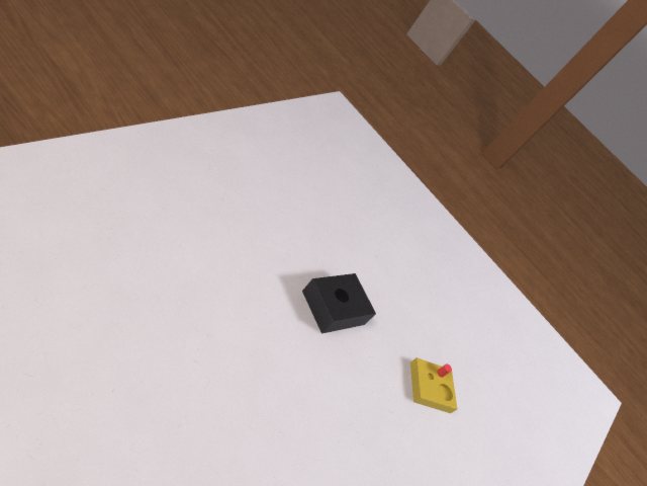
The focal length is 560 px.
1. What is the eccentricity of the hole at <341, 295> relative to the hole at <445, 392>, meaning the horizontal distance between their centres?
Approximately 19.0 centimetres
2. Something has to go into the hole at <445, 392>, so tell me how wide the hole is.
Approximately 2.4 centimetres
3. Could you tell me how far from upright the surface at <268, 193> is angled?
Approximately 90 degrees
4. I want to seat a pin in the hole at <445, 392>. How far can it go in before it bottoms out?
Approximately 0.6 centimetres
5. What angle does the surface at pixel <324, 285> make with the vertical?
Approximately 90 degrees
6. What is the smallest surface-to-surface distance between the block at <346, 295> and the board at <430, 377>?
Approximately 8.2 centimetres
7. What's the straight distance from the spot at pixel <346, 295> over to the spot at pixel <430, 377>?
Approximately 16.0 centimetres
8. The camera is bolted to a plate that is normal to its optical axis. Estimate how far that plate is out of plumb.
Approximately 41 degrees
